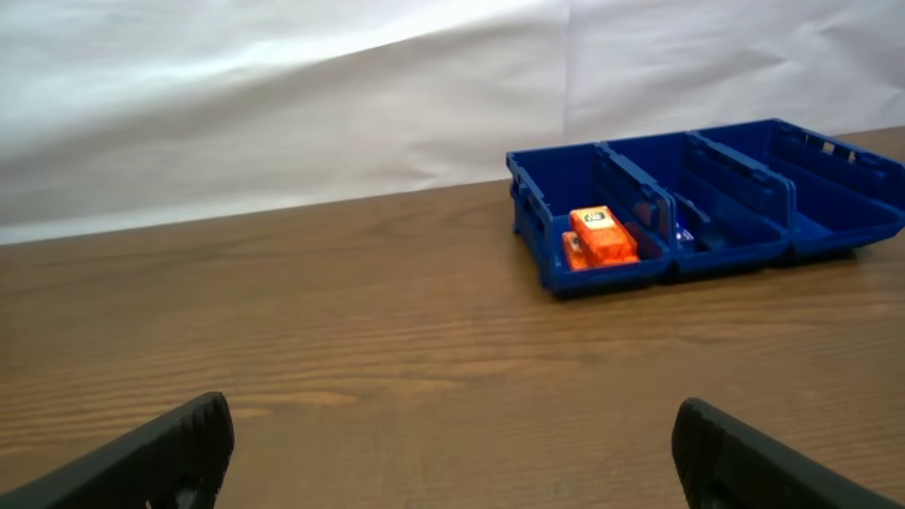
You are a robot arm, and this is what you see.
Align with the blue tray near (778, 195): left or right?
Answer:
Right
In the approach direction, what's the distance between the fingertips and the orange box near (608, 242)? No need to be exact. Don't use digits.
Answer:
Two hundred eighty-five millimetres
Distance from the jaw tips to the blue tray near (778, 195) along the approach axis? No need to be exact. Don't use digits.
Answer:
Two hundred ninety-seven millimetres
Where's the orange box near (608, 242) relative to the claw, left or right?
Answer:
Right
